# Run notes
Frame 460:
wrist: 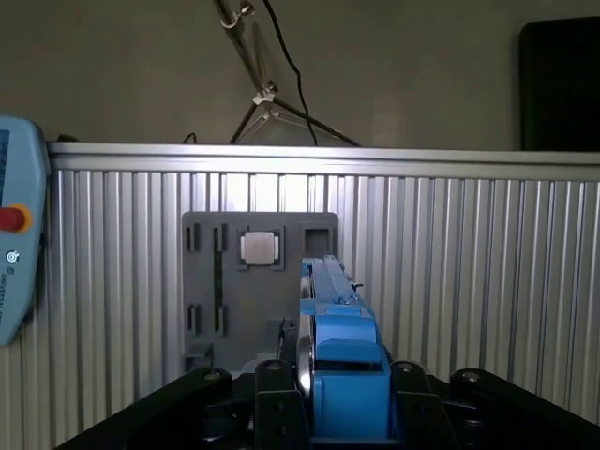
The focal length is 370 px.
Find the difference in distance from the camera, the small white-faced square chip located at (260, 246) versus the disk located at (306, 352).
36.2 centimetres
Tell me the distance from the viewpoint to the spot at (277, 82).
127.6 centimetres
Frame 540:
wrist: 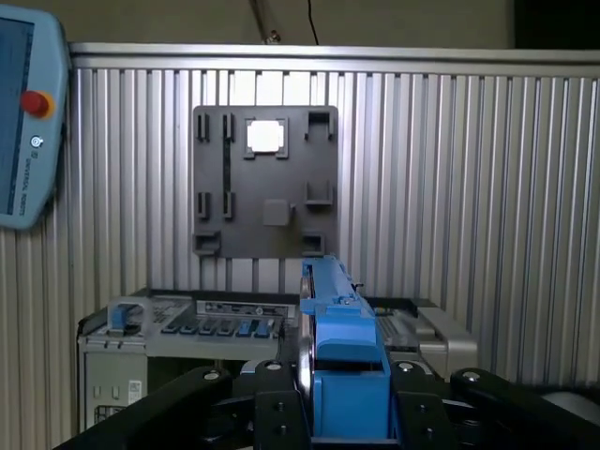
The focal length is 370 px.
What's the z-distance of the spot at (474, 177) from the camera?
53.0 centimetres
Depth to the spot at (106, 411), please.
38.5 centimetres
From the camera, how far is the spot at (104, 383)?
38.2 centimetres
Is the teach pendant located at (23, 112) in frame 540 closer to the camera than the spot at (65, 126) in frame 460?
yes
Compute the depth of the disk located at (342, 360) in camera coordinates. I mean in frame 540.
10.2 centimetres
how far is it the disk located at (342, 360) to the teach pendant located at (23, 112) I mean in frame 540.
58.9 centimetres
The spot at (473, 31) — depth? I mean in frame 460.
127.1 centimetres
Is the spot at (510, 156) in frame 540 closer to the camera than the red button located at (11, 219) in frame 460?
no
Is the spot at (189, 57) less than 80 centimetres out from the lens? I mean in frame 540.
yes
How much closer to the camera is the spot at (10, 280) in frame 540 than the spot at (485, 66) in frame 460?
72.4 centimetres
